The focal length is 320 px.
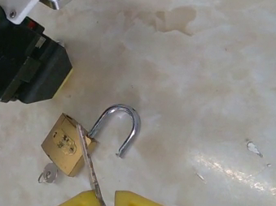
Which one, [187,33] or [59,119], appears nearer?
[187,33]

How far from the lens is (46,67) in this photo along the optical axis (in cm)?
26.2

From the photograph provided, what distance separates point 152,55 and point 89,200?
0.716ft

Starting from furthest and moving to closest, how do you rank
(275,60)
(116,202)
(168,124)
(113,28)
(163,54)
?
(113,28)
(163,54)
(168,124)
(275,60)
(116,202)

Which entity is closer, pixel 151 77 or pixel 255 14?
pixel 255 14

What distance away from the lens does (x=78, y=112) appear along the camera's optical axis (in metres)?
0.31

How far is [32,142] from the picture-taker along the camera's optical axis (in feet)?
1.08

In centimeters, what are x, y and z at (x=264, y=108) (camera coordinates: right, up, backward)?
(8.7, -0.3, -23.5)

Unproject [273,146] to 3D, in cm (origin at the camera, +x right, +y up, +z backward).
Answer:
(9.0, -2.9, -22.5)

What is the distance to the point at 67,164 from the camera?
0.28 meters

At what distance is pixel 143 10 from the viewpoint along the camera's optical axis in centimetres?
30.8

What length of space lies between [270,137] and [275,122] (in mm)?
11

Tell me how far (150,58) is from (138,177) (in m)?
0.10

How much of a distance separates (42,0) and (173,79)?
12.6 centimetres

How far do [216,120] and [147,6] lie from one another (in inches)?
5.19

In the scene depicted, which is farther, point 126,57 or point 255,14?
point 126,57

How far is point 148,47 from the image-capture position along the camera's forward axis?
0.963ft

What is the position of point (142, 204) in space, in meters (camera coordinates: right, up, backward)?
(0.001, -0.026, -0.083)

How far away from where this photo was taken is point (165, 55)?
11.15 inches

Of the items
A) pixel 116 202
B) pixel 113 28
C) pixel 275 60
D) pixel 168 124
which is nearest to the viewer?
pixel 116 202

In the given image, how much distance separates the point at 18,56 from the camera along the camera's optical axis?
0.771 feet

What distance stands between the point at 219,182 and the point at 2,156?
0.766 ft

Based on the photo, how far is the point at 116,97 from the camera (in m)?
0.30
